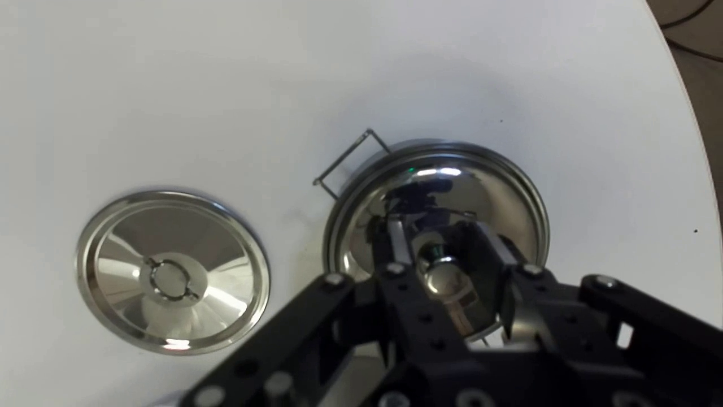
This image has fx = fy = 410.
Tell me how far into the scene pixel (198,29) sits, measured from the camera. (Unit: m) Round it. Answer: 0.18 meters.
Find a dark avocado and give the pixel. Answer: Not in view.
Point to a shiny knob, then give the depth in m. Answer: (446,280), 0.17 meters
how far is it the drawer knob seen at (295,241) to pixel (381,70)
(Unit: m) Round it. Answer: Not in view.
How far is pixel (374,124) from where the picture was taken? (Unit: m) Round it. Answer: 0.20 meters.
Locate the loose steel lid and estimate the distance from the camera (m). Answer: (170,277), 0.22 meters
